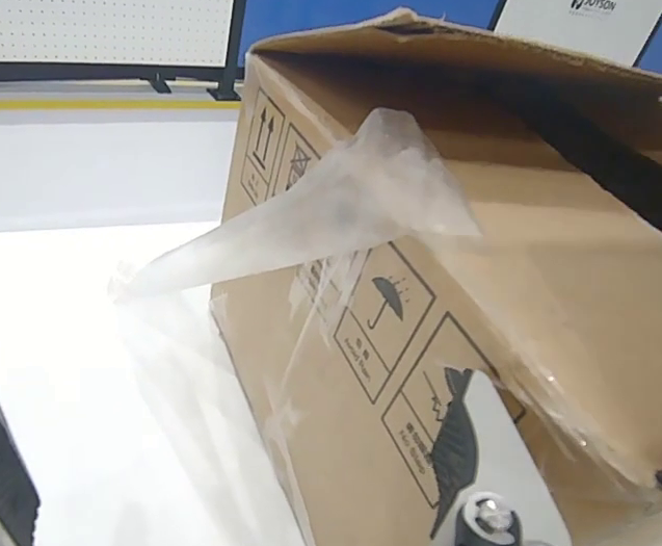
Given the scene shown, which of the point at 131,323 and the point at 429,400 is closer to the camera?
the point at 429,400

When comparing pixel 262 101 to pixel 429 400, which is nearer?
pixel 429 400

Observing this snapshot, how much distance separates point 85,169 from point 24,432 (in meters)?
1.66

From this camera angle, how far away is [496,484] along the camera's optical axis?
0.09 m

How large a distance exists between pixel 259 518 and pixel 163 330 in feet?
0.45

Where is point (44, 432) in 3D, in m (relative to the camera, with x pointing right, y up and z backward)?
(-0.147, -0.081, -0.227)

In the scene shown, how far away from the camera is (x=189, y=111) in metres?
2.24

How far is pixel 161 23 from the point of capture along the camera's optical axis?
2165 millimetres

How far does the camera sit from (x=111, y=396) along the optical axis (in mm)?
257

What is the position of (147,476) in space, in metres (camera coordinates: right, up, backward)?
(-0.090, -0.101, -0.226)

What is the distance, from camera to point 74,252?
0.34m

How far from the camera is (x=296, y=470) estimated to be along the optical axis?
0.733ft

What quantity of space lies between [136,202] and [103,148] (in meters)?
0.38

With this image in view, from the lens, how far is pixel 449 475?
0.349ft

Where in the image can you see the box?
(531,241)

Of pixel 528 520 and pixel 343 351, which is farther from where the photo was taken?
pixel 343 351

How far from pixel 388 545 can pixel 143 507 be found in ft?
0.39

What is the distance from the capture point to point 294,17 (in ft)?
8.25
